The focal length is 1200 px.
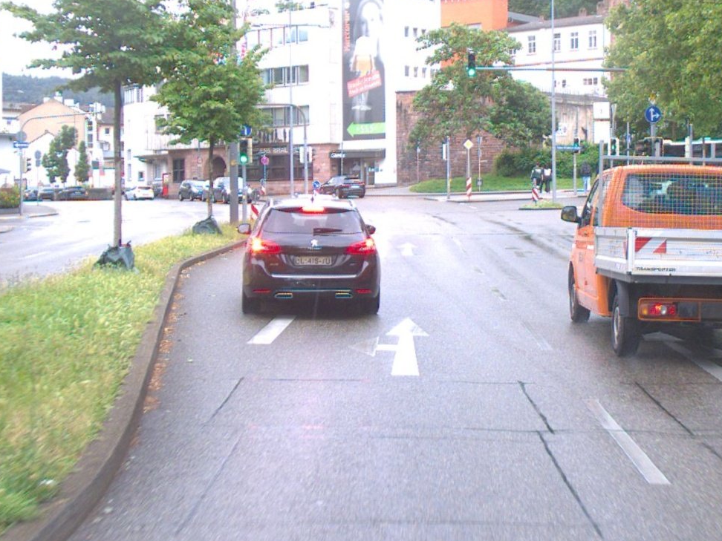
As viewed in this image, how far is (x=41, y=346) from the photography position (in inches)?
424

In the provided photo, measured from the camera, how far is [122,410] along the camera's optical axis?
8.18m

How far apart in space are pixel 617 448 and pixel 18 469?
3554 millimetres

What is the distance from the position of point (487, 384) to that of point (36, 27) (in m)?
10.9

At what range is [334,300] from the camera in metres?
14.4

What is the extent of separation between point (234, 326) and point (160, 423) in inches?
245

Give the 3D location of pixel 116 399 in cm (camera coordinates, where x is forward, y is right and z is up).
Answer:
(844, -166, -83)

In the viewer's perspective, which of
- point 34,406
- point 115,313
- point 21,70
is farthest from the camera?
point 21,70

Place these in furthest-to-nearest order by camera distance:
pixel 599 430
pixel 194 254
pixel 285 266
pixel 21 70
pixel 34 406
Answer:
pixel 194 254 > pixel 21 70 > pixel 285 266 > pixel 599 430 > pixel 34 406

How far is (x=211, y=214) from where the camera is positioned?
34414mm

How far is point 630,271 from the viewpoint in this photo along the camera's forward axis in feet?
36.2

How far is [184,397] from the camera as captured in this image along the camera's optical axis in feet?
31.1

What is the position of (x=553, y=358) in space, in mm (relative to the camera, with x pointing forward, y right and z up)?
(11593, 1869, -809)

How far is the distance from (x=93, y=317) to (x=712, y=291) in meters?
6.37

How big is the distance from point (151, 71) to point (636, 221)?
29.1 feet

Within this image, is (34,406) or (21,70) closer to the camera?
(34,406)

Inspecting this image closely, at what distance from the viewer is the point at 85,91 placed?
1898cm

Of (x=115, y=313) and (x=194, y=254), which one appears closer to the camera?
(x=115, y=313)

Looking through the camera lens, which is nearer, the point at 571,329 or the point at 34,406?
the point at 34,406

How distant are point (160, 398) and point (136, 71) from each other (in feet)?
33.3

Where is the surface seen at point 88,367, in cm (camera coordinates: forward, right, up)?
(942, -207, -70)

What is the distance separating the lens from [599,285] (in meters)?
13.7

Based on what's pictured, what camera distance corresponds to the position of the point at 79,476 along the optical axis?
6278mm
